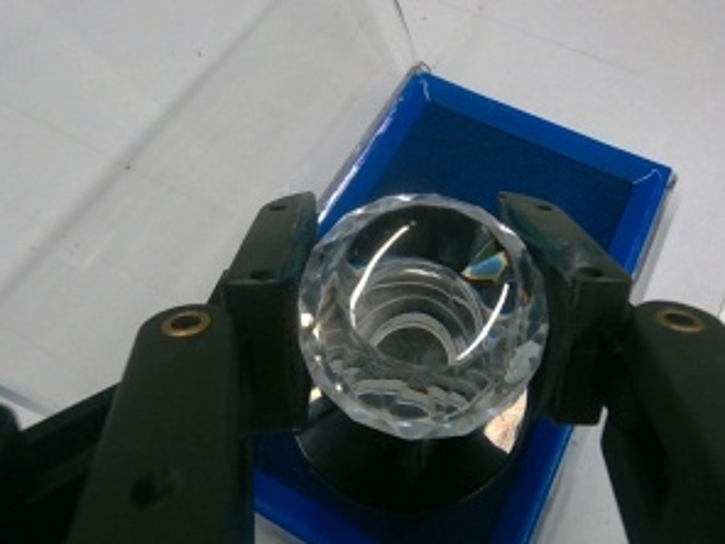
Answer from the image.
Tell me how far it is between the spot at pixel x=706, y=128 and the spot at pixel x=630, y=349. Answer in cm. 13.9
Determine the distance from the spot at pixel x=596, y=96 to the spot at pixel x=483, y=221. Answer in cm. 11.6
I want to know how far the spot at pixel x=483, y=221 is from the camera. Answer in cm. 9.7
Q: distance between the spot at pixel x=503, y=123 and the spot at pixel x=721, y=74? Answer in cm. 9.2
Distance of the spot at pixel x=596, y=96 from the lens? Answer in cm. 18.3
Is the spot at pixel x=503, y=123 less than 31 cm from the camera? yep
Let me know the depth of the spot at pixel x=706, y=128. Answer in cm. 17.5
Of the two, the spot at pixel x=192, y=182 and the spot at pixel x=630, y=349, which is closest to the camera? spot at pixel x=630, y=349
